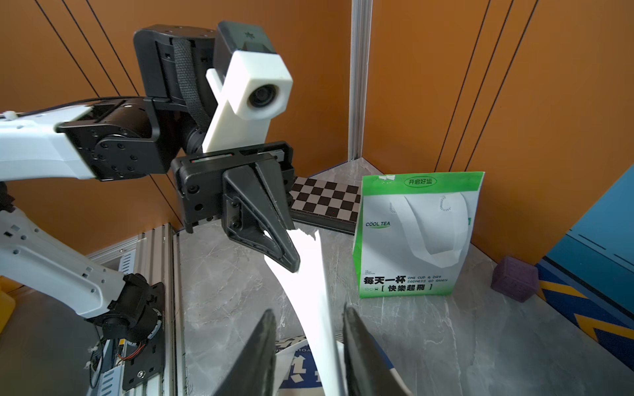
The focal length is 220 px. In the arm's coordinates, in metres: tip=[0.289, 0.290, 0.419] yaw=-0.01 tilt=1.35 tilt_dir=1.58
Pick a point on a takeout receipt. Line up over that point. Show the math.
Takeout receipt: at (308, 285)
Going straight down, the gripper lands at: (316, 349)
Offset right in the picture ≈ -0.004 m
Offset up in the picture ≈ 0.029 m
Picture right, in the arm's axes = (cos(yaw), sin(yaw)) = (cos(-0.01), sin(-0.01)) = (1.000, -0.010)
Picture up, in the arm's axes = (-sin(yaw), cos(yaw)) = (0.010, 1.000)
Move = offset right * picture right + offset up * picture up = -0.004 * (1.000, -0.010) + 0.029 * (0.010, 1.000) = (-0.004, 0.029) m
Target = tip + move = (0.289, 0.290) + (-0.004, 0.029) = (0.285, 0.319) m
Distance to move = sqrt((-0.004)^2 + 0.029^2) = 0.029 m
Lined up before the move (within 0.02 m)? 0.029 >= 0.02, so no
